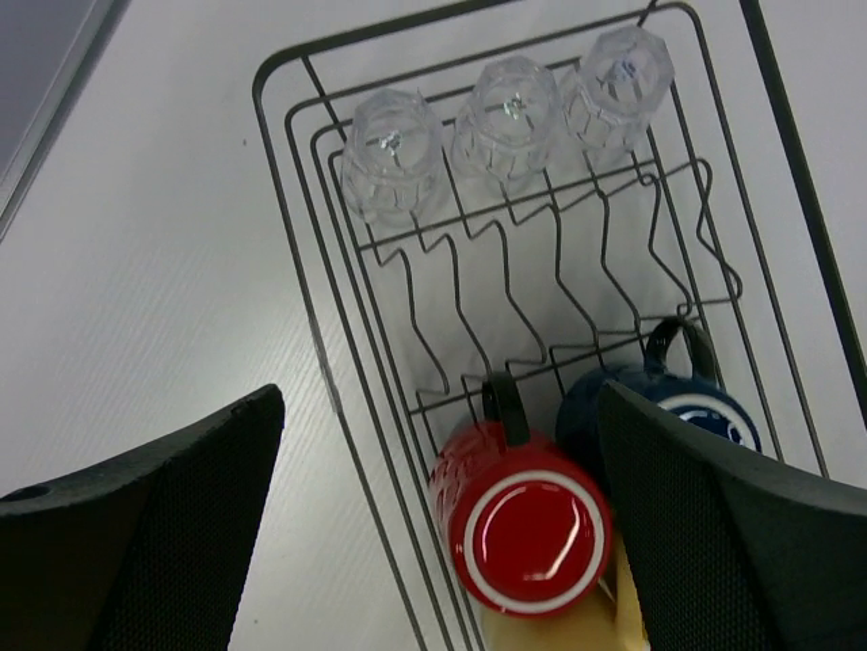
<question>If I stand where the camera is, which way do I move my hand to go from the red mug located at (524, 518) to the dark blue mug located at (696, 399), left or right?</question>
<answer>Right</answer>
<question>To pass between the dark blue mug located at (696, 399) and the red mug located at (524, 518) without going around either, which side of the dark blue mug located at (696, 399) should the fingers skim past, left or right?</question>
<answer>Left</answer>
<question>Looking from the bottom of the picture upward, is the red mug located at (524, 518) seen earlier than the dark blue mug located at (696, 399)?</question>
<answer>Yes</answer>
